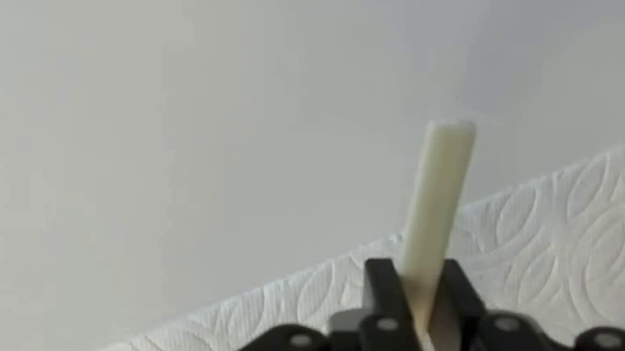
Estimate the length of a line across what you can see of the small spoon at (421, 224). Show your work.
Physical span ~ 1.1 cm
Edge pixels: (406, 221), (450, 232)
Span in pixels = sqrt((450 - 406)**2 + (232 - 221)**2) = 45 px
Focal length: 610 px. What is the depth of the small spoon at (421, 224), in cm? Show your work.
Distance from the camera = focal length * physical span / span in pixels = 610 * 1.1 / 45 = 14.9 cm
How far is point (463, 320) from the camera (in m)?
0.137
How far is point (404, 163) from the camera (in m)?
0.214
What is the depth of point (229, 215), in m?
0.215
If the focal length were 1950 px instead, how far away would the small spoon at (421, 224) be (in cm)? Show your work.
Distance from the camera = focal length * physical span / span in pixels = 1950 * 1.1 / 45 = 47.7 cm
